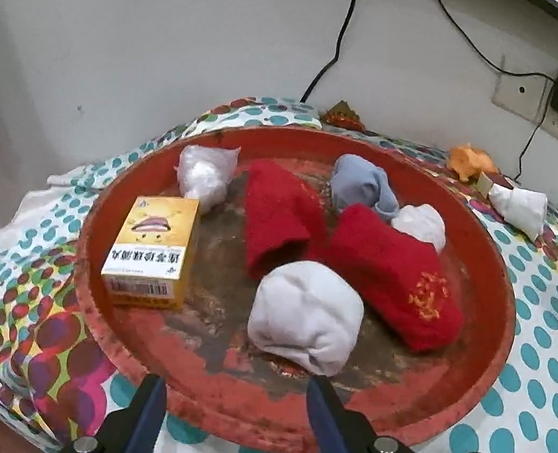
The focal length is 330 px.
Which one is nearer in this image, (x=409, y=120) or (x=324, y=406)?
(x=324, y=406)

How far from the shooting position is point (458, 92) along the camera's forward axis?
42.3 cm

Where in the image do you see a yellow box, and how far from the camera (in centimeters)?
(153, 259), 18.8 centimeters

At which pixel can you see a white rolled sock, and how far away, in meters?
[305, 323], 0.158 meters

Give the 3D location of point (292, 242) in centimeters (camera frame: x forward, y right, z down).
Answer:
(21.1, 0.8, 1.0)

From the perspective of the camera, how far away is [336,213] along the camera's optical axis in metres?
0.286

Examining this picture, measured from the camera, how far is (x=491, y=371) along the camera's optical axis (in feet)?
0.465

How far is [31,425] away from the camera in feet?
0.754

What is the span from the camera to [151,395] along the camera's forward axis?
8.9cm

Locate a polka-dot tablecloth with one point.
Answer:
[556,395]

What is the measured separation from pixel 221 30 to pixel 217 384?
0.495 metres

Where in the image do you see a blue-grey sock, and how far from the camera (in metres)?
(364, 187), 0.253 metres

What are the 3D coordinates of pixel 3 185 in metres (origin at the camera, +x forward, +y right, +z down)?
(0.741, -0.825, -0.180)

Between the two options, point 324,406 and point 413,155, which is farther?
point 413,155

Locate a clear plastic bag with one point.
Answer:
(206, 176)

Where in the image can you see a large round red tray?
(492,352)

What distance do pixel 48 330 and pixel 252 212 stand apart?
6.30 inches

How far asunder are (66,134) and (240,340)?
67.7cm

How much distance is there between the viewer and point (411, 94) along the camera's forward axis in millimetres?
449

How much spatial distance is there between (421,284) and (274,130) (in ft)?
0.767

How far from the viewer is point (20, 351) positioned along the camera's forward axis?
15.7 cm

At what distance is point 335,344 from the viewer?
0.513ft
